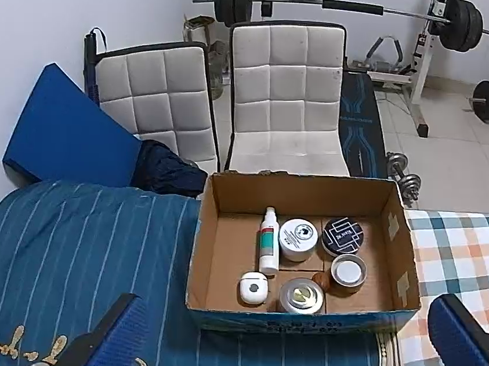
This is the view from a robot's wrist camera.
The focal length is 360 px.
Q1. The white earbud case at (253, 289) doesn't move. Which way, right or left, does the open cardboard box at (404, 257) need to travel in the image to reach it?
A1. left

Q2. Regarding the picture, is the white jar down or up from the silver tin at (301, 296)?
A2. up

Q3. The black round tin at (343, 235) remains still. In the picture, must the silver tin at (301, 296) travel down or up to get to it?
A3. up

